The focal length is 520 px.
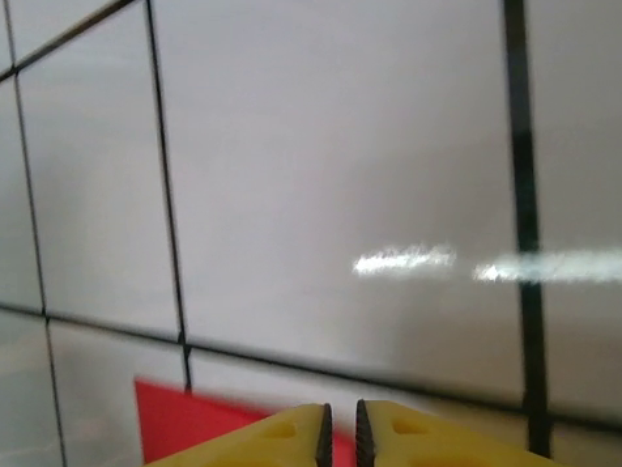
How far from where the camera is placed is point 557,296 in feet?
0.258

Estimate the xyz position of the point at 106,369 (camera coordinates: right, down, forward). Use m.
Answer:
(-0.072, 0.048, 0.185)

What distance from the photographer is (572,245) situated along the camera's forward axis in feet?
0.250

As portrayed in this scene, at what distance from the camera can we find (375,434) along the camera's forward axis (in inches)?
2.96

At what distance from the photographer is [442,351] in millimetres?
93

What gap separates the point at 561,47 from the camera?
0.075 m

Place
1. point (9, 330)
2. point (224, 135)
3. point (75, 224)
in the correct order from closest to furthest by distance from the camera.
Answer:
1. point (224, 135)
2. point (75, 224)
3. point (9, 330)

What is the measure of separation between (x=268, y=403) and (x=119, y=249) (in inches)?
2.97

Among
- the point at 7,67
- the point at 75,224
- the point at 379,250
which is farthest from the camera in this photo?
the point at 7,67

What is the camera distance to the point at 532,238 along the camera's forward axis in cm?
8.0

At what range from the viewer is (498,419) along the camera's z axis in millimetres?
87

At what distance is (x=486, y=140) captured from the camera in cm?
8.4

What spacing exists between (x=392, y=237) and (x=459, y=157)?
0.020 meters

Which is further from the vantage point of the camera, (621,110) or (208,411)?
(208,411)

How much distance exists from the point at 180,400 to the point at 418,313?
0.293 feet

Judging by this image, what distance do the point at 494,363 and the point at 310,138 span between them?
0.188ft

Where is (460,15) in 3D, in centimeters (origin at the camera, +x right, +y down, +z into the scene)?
(2.5, -3.6, 8.5)

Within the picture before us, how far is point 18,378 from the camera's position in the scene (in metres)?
0.247

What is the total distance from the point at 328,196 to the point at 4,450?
26.3 centimetres

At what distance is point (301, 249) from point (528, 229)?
0.050 m

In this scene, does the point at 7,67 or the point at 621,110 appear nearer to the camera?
the point at 621,110

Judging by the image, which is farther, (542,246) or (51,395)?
(51,395)

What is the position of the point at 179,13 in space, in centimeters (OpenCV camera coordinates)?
(-3.4, -5.7, 13.5)
